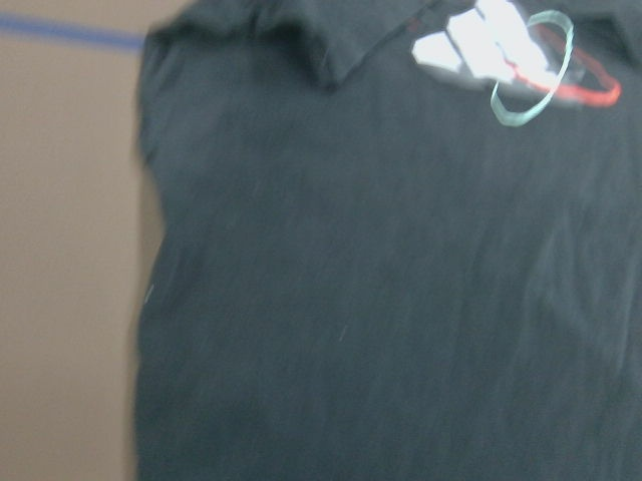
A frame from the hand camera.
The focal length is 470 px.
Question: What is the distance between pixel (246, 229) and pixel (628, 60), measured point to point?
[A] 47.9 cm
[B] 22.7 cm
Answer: A

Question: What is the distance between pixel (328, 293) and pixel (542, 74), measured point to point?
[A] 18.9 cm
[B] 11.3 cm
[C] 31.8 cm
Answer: C

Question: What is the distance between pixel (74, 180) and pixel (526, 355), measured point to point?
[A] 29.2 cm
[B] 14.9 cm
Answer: A

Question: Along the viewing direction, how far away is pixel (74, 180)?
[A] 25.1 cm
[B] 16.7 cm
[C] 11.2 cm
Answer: A

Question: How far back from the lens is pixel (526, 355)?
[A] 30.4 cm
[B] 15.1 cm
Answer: A

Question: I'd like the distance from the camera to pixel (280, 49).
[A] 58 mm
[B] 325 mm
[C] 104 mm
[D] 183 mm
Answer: B

